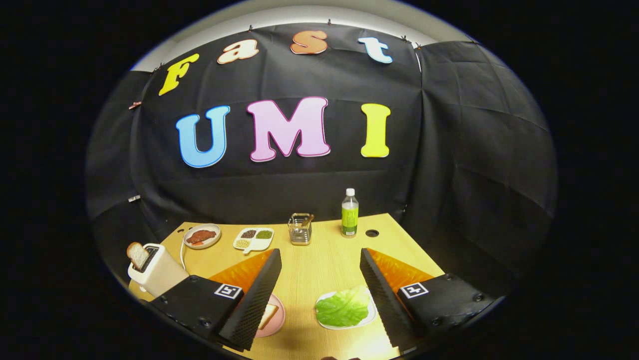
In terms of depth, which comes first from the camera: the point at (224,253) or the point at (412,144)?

The point at (224,253).

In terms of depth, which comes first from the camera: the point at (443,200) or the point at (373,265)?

The point at (373,265).

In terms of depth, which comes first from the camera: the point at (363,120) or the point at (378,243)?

The point at (378,243).

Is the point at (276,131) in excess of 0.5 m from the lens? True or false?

True.

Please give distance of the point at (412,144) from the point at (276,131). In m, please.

0.712 m.

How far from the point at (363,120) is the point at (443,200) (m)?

0.647 m.

